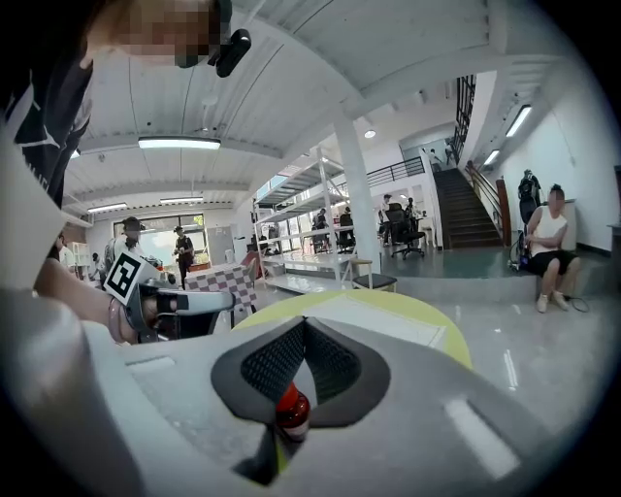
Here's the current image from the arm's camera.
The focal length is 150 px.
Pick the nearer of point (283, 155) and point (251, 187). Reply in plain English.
Point (283, 155) sits closer.
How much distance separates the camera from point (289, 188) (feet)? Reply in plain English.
Roughly 8.0 feet.
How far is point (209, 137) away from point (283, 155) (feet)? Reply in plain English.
Close to 4.9 feet.
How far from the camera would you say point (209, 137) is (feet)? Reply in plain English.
Depth: 6.0 feet.
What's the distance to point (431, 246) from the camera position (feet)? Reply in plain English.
Point (431, 246) sits about 9.7 feet away.
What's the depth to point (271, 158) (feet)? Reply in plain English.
Estimated at 9.0 feet.
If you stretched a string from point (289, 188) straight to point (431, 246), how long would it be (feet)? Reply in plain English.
Roughly 11.5 feet.
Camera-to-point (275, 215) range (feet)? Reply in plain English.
It's 8.2 feet away.
